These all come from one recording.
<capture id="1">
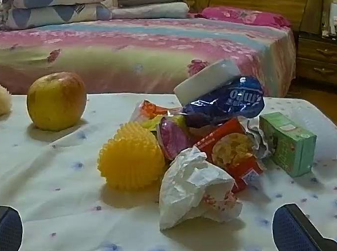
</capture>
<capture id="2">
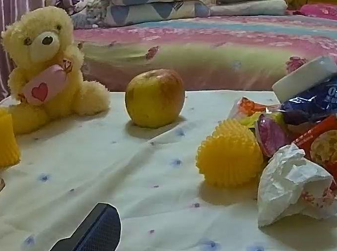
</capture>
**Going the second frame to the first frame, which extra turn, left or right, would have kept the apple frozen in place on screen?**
Left

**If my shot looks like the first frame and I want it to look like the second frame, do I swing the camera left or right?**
Left

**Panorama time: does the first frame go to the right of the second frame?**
Yes

